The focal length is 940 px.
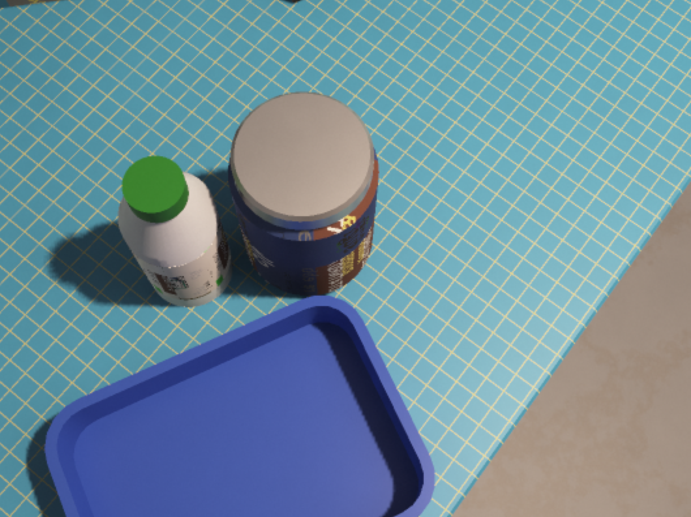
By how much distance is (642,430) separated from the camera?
55.78 inches

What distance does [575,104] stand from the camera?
60.4cm

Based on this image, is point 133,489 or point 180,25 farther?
point 180,25

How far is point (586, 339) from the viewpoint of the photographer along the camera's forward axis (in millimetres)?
1464

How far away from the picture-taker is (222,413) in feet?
1.748

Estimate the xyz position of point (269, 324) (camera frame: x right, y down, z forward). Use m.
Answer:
(-0.042, 0.037, 0.516)

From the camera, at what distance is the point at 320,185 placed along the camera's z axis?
45.5cm

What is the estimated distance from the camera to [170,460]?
524 millimetres

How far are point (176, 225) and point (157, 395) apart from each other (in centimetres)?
12.1

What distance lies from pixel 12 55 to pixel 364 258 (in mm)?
272

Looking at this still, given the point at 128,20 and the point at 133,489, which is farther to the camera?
the point at 128,20

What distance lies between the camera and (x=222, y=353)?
1.720 feet

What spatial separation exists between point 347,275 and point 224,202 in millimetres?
96

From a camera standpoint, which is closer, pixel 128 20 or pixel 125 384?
pixel 125 384

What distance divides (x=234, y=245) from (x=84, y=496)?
6.55 inches

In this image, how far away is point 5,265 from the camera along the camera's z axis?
56.5cm

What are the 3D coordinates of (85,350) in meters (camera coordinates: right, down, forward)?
(-0.151, 0.054, 0.548)

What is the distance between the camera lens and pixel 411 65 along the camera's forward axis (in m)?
0.613

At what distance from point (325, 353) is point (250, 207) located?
121 millimetres

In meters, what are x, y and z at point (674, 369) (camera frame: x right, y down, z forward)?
(0.513, 0.173, 1.449)

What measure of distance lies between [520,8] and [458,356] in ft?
0.808
